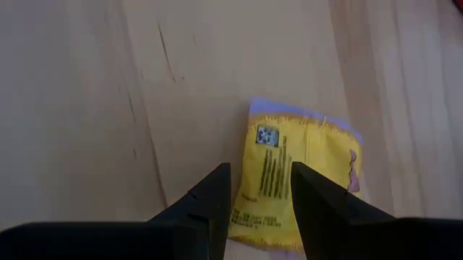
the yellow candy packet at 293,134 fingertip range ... 3 cm.
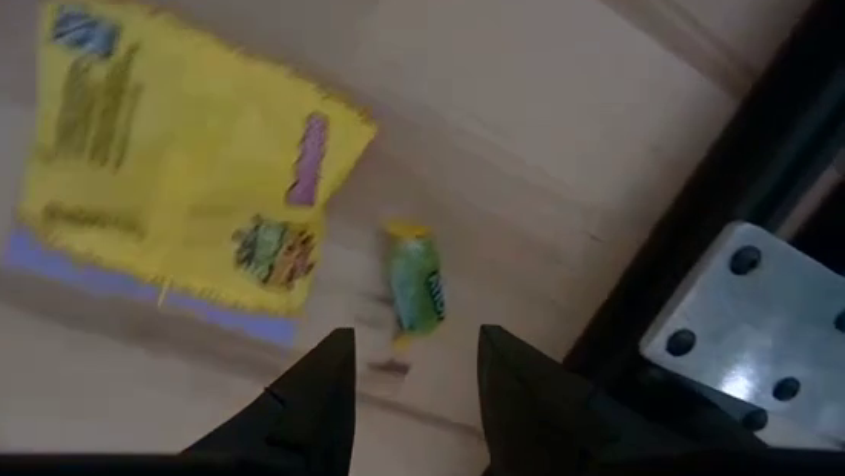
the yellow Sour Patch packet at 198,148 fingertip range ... 7 cm.
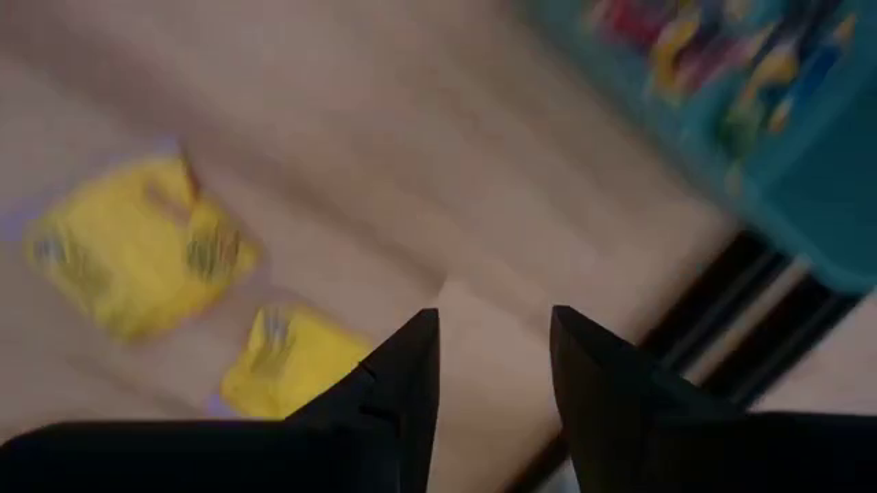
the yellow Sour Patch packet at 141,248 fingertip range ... 16 cm.
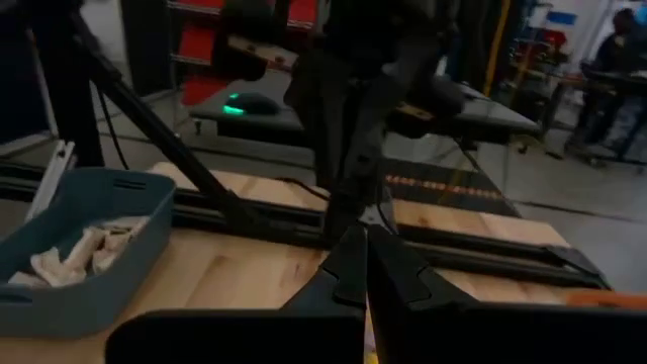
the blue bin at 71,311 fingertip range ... 30 cm.
